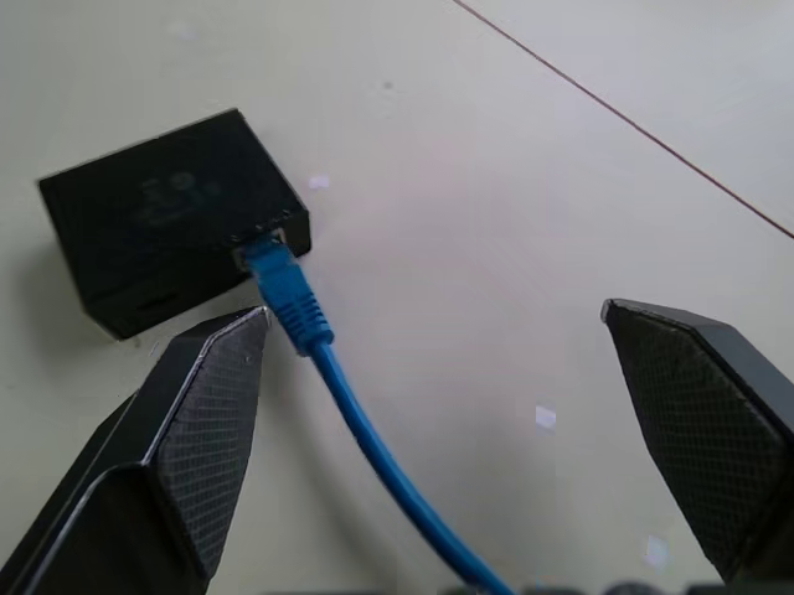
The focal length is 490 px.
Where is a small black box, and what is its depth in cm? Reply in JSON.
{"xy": [153, 220], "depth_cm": 13.0}
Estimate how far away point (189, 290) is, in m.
0.134
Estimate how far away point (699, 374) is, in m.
0.071
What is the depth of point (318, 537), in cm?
11.0
